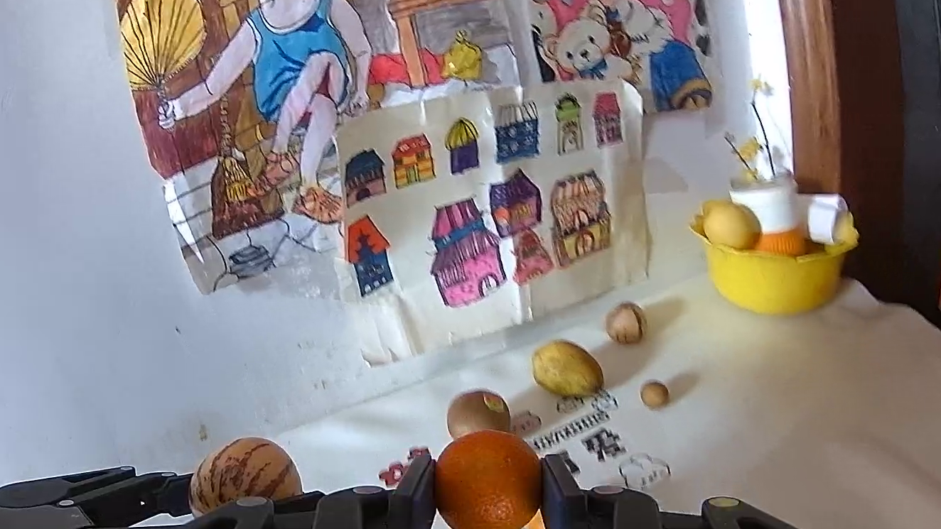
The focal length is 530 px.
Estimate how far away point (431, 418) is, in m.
0.535
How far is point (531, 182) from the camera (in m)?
0.551
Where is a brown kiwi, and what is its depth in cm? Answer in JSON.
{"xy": [479, 413], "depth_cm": 46.1}
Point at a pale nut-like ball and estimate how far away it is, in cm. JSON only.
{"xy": [626, 322], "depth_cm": 57.7}
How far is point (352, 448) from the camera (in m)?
0.513
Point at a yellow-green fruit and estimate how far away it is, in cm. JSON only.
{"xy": [568, 368], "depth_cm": 50.2}
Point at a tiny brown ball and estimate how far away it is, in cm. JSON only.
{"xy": [654, 395], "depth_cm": 47.9}
